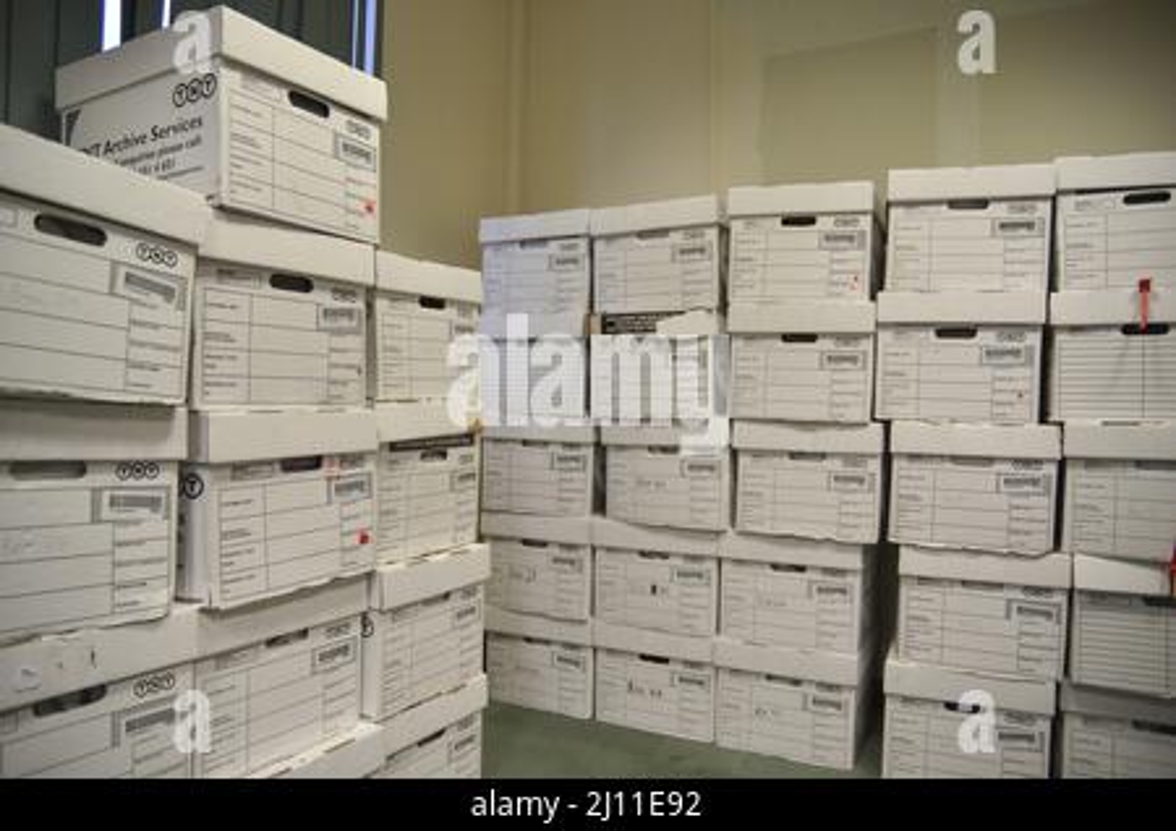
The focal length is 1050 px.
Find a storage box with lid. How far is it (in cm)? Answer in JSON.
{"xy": [236, 121], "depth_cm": 157.4}
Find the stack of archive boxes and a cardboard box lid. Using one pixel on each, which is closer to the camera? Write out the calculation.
Stack of archive boxes: pixel (973, 474), depth ≈ 221.7 cm
Cardboard box lid: pixel (278, 435), depth ≈ 162.1 cm
Compare the depths: 162.1 < 221.7
Closer: cardboard box lid
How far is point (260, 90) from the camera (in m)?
1.609
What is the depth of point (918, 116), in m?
2.662
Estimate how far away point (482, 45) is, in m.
3.083
